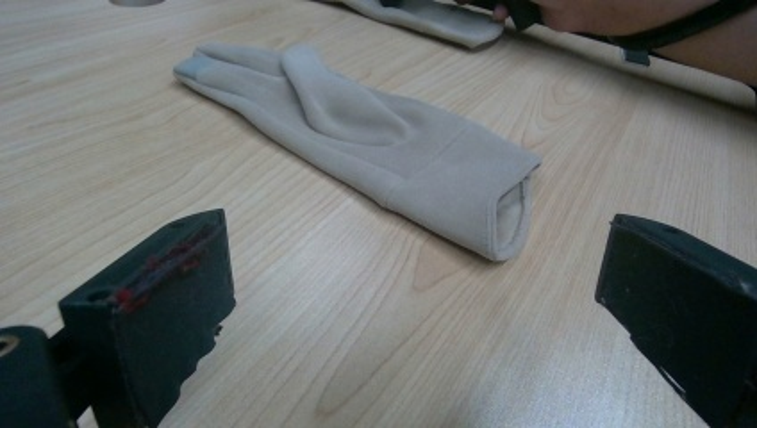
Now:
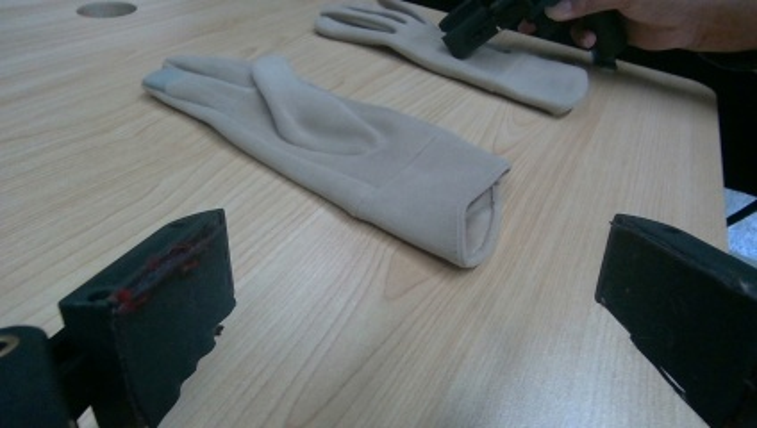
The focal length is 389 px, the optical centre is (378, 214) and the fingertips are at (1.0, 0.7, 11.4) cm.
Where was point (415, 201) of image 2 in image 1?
[445, 193]
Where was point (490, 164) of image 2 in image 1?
[520, 159]
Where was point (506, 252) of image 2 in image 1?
[536, 247]
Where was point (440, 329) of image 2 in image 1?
[470, 321]
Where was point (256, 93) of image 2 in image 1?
[285, 82]
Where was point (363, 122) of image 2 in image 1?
[392, 113]
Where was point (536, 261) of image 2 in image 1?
[567, 257]
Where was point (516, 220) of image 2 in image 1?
[547, 215]
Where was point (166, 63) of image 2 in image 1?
[197, 51]
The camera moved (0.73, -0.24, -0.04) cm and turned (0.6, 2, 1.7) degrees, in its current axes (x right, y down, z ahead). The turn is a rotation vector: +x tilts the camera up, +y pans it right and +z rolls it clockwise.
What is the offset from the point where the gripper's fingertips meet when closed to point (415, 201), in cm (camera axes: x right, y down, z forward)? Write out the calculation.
Match in image 1: (445, 193)
Lens distortion: small
Corrected for the turn = (445, 193) rotated by (-0.6, -2, -1.7) degrees = (430, 195)
Shift in x = 430 − 415 = 15 px
Pixels from centre = 430 − 378 = 52 px
Depth = (focal length × move right − pixels from centre × move ahead) ÷ shift = (389 × 0.73 − 52 × (-0.04)) ÷ 15 = (283.97 − (-2.08)) ÷ 15 = 286.05 ÷ 15 = 19.1 cm
Right of the camera = (x − centre x) × depth ÷ focal length = (415 − 378) × 19.1 ÷ 389 = 1.8 cm
Down from the camera = (y − centre y) × depth ÷ focal length = (201 − 214) × 19.1 ÷ 389 = -0.6 cm
From the fingertips = (right, down, depth) − fingertips = (1.8, -0.6, 19.1) − (1.0, 0.7, 11.4) = (0.8, -1.3, 7.7) cm
Is that point where the fingertips would close? no
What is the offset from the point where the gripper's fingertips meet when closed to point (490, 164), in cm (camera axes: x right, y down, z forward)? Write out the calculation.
Match in image 1: (520, 159)
Lens distortion: small
Corrected for the turn = (520, 159) rotated by (-0.6, -2, -1.7) degrees = (503, 160)
Shift in x = 503 − 490 = 13 px
Pixels from centre = 503 − 378 = 125 px
Depth = (focal length × move right − pixels from centre × move ahead) ÷ shift = (389 × 0.73 − 125 × (-0.04)) ÷ 13 = (283.97 − (-5)) ÷ 13 = 288.97 ÷ 13 = 22.2 cm
Right of the camera = (x − centre x) × depth ÷ focal length = (490 − 378) × 22.2 ÷ 389 = 6.4 cm
Down from the camera = (y − centre y) × depth ÷ focal length = (164 − 214) × 22.2 ÷ 389 = -2.9 cm
From the fingertips = (right, down, depth) − fingertips = (6.4, -2.9, 22.2) − (1.0, 0.7, 11.4) = (5.4, -3.6, 10.8) cm
Is that point where the fingertips would close? no
